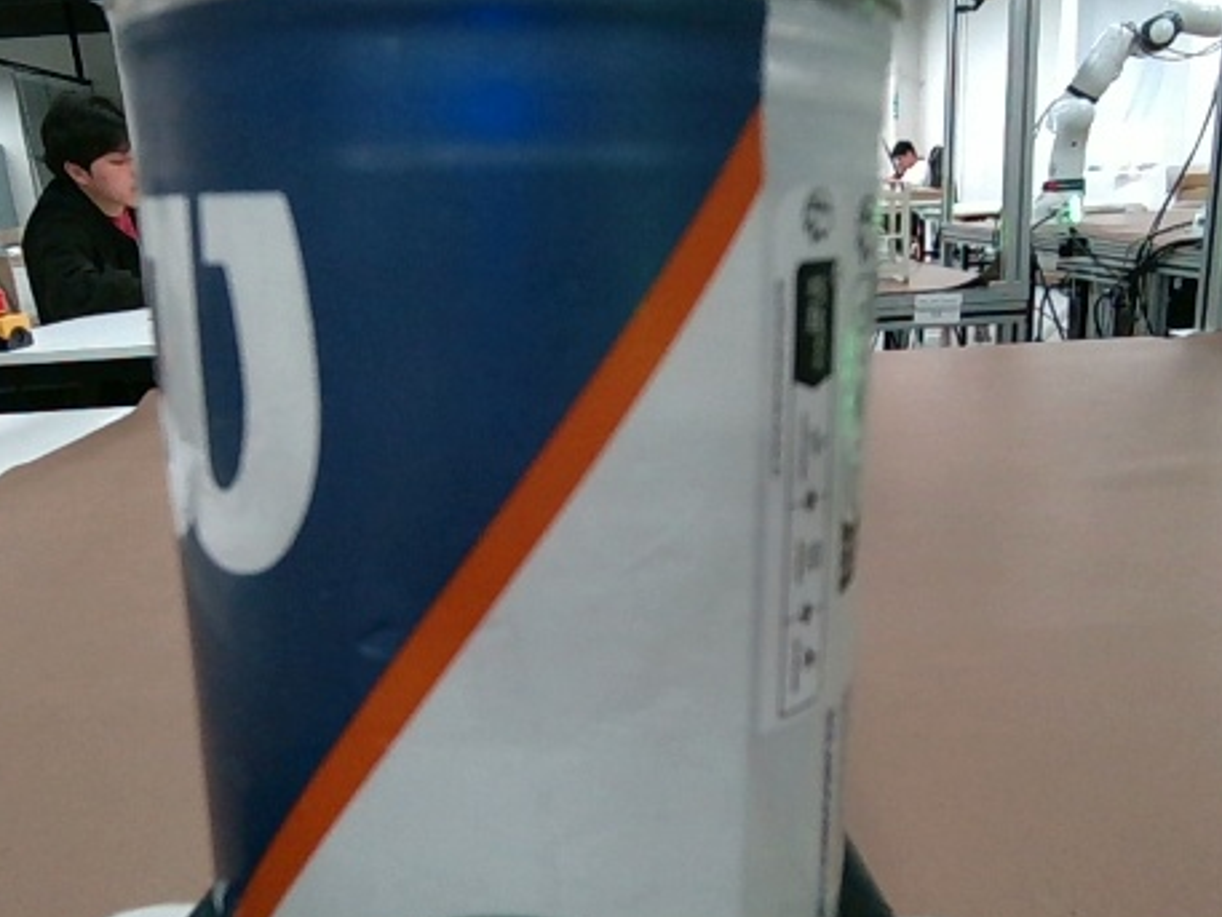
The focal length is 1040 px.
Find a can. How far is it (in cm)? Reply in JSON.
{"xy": [506, 161], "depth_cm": 7.3}
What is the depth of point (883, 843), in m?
0.312
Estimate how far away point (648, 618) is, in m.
0.083
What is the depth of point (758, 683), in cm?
8.9
